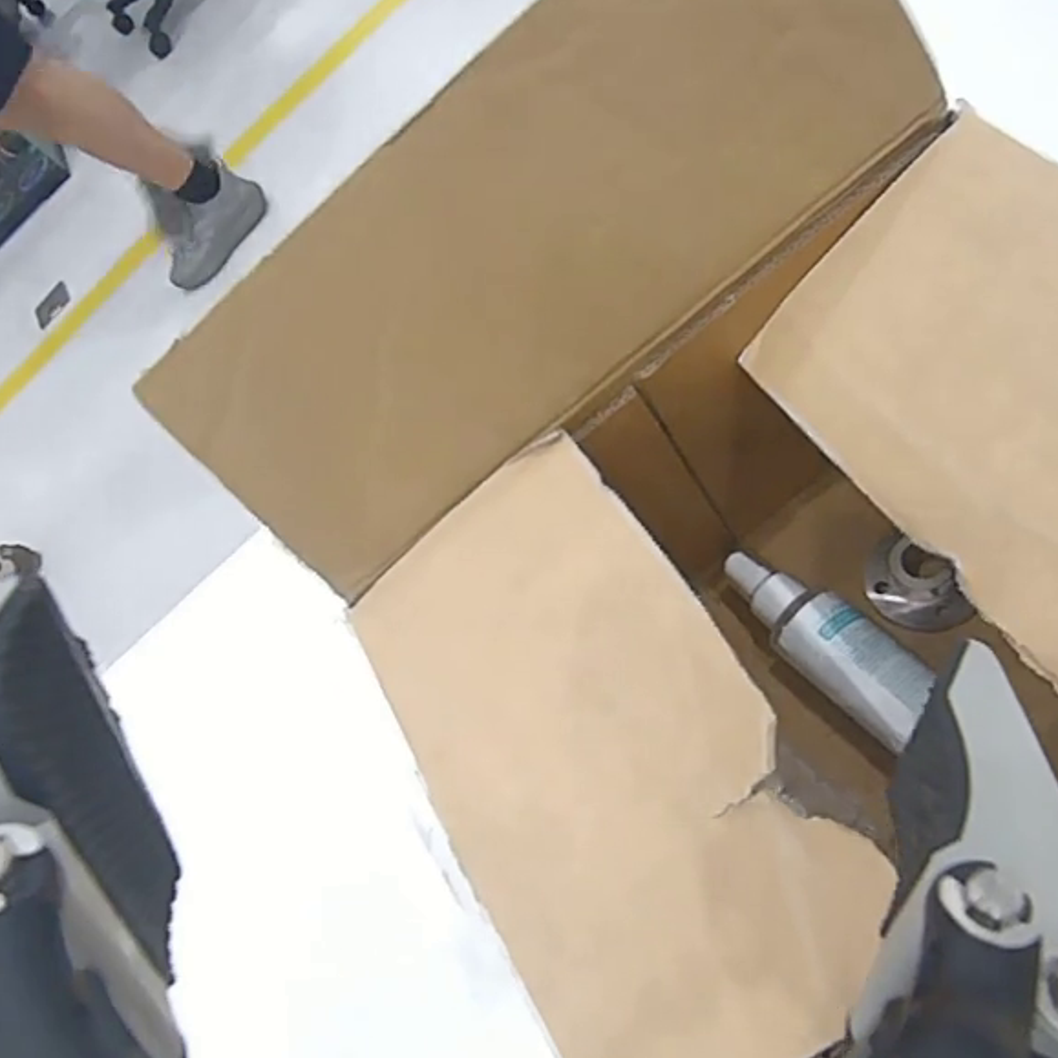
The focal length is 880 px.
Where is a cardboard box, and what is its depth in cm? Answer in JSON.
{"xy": [565, 163], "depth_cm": 31.4}
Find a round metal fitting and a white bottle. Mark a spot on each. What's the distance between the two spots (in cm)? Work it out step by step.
Round metal fitting: at (912, 576), depth ~ 40.8 cm
White bottle: at (837, 647), depth ~ 39.1 cm
Offset across the image ~ 5.3 cm
Depth offset = 40.8 - 39.1 = 1.7 cm
Straight-line distance = sqrt(offset across the image**2 + depth offset**2) = sqrt(5.3**2 + 1.7**2) = 5.6 cm
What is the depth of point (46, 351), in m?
2.202
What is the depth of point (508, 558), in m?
0.337
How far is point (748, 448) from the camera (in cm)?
40.5
